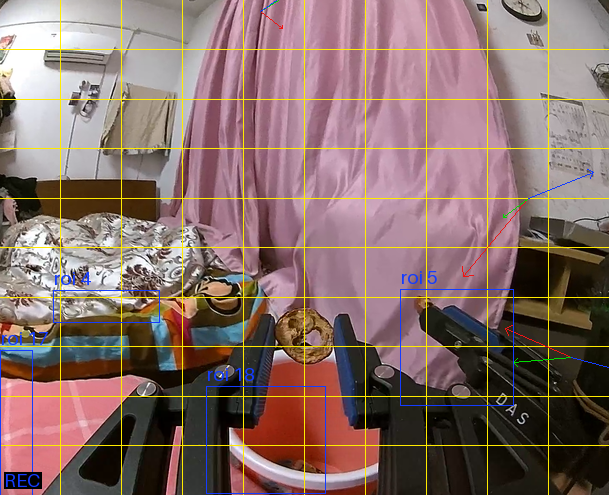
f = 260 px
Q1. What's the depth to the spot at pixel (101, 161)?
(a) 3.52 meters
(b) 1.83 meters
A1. (b) 1.83 meters

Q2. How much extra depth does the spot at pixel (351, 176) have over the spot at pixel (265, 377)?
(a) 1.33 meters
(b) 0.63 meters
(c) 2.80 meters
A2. (b) 0.63 meters

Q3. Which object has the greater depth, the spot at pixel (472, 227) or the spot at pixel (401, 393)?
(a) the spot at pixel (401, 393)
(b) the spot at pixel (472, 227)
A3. (b) the spot at pixel (472, 227)

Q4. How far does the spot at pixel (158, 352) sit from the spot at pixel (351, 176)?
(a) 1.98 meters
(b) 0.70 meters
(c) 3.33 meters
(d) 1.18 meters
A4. (b) 0.70 meters

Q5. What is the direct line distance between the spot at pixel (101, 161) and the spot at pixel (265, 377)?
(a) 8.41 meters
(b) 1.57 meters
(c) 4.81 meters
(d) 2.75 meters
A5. (d) 2.75 meters

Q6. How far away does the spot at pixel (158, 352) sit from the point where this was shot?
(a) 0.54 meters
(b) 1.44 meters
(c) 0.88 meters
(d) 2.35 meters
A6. (a) 0.54 meters

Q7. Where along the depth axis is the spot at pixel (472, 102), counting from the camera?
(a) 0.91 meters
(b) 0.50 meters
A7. (b) 0.50 meters

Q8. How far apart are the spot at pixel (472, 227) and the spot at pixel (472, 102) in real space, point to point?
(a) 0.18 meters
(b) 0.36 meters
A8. (b) 0.36 meters

